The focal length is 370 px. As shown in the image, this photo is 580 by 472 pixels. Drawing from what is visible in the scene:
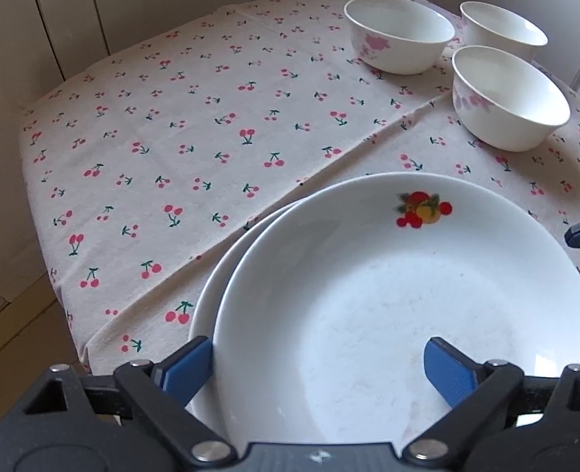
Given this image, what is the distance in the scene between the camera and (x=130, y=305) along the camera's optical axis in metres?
0.200

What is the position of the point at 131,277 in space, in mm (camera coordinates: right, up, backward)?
(-99, -25, -215)

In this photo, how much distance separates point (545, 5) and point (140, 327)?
36.24 inches

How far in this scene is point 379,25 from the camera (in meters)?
0.341

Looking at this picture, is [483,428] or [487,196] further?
[487,196]

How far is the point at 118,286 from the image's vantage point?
0.693 feet

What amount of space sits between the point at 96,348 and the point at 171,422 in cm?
15.3

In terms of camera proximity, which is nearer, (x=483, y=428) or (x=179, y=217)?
(x=483, y=428)

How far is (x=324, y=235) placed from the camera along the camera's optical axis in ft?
0.606

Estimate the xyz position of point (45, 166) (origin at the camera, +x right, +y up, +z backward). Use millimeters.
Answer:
(-215, 63, -269)

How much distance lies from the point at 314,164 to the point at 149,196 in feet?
0.394

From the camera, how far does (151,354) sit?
18.9 centimetres

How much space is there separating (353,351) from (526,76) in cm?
30.0

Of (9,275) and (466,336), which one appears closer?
(466,336)

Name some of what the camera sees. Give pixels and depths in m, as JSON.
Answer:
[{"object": "worktop", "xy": [205, 139], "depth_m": 0.277}, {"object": "top plate", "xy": [403, 303], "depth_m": 0.179}]

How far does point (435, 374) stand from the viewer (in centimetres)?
12.8

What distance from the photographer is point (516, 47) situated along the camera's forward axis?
0.302 meters

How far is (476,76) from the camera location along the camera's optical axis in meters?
0.286
